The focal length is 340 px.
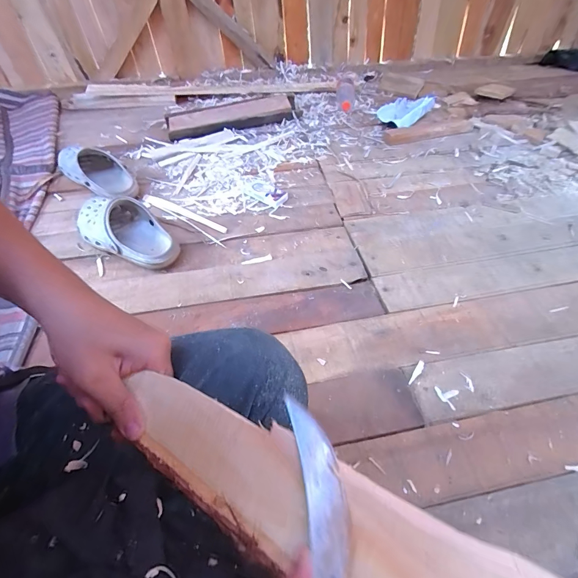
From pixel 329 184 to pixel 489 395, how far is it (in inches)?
23.74

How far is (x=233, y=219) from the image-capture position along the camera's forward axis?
0.806 meters

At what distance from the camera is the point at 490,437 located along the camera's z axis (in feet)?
1.566

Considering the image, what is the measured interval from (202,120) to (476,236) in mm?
846

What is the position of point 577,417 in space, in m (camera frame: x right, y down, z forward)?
(0.406, 0.180, 0.486)

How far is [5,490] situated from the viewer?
265 millimetres

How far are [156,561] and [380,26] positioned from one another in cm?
164.6

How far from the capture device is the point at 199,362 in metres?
0.283

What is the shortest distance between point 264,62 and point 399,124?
0.620 metres

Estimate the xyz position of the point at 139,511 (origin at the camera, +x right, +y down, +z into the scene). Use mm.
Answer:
(-98, 145, 225)

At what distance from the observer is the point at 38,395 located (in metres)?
0.309

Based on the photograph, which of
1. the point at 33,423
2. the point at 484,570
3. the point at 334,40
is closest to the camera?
the point at 484,570

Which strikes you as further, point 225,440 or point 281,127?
point 281,127

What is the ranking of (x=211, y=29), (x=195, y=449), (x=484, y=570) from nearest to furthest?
(x=484, y=570), (x=195, y=449), (x=211, y=29)

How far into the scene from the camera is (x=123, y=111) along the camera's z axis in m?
1.157

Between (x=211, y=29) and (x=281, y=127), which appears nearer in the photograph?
(x=281, y=127)

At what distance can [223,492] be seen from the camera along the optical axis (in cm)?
23.3

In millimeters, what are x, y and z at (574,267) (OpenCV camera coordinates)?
(554, -41, 669)

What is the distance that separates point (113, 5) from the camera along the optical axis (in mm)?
1145

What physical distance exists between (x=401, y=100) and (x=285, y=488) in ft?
4.165

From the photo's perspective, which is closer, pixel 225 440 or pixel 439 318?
pixel 225 440

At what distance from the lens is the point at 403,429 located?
48.3cm

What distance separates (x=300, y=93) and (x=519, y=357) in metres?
1.106
